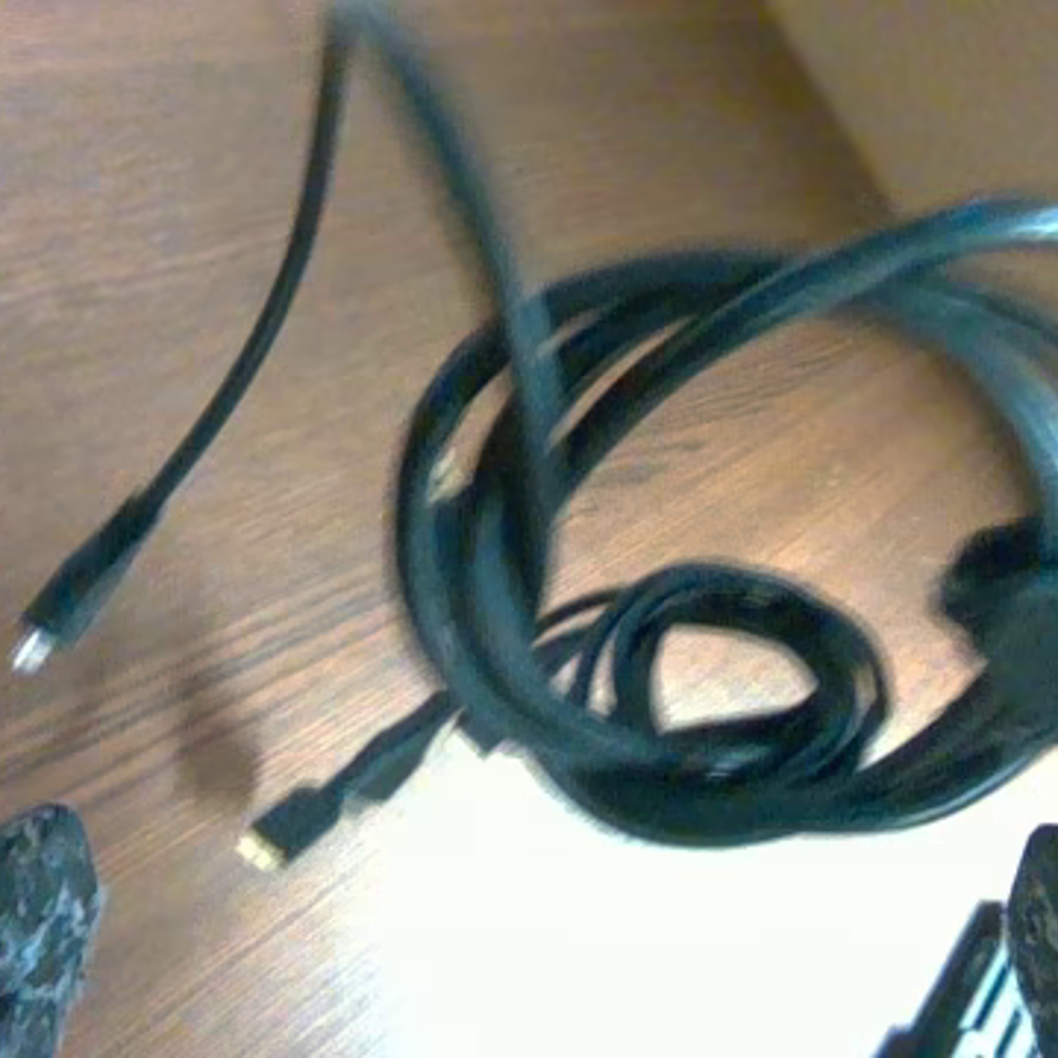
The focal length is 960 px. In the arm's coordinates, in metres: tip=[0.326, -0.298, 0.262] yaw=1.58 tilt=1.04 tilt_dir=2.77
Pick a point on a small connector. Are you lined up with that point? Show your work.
Small connector: at (72, 601)
Spot straight below the gripper: (100, 961)
Offset right in the picture: about -0.036 m
Offset up in the picture: about 0.110 m
Picture right, in the arm's axes = (cos(yaw), sin(yaw)) = (cos(1.58), sin(1.58)) = (-0.009, 1.000)
Picture up, in the arm's axes = (-sin(yaw), cos(yaw)) = (-1.000, -0.009)
Move = offset right * picture right + offset up * picture up = -0.036 * (-0.009, 1.000) + 0.110 * (-1.000, -0.009) = (-0.110, -0.037) m
Target = tip + move = (0.326, -0.298) + (-0.110, -0.037) = (0.216, -0.335) m
Distance to move = sqrt((-0.110)^2 + (-0.037)^2) = 0.116 m
Lined up (within 0.02 m)? 0.116 >= 0.02, so no
